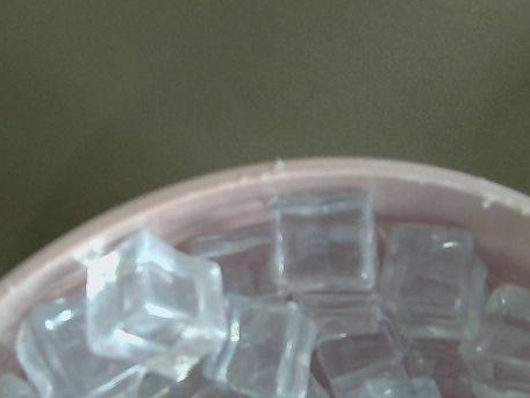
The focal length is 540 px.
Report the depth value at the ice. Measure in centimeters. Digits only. 11.6
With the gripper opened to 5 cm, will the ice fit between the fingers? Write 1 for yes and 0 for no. 1
